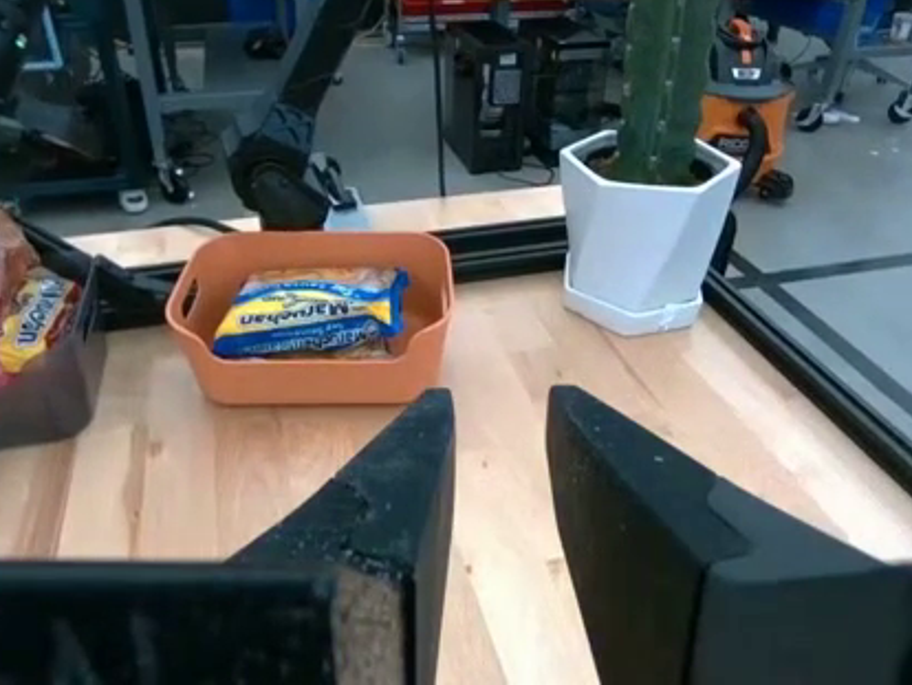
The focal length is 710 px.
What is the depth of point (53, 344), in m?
0.481
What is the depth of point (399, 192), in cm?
276.7
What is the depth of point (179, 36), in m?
3.035
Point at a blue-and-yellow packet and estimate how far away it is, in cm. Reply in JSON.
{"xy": [324, 311], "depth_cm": 49.9}
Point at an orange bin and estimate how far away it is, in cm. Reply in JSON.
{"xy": [388, 379], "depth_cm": 50.4}
